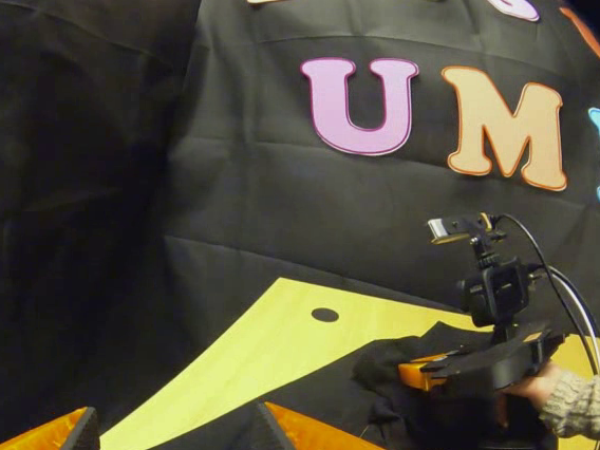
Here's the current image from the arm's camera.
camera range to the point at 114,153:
0.596 meters
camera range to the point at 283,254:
0.916 meters
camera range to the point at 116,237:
0.638 meters
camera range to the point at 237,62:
0.919 meters
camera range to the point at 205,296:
0.967 meters
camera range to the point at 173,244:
0.944 meters
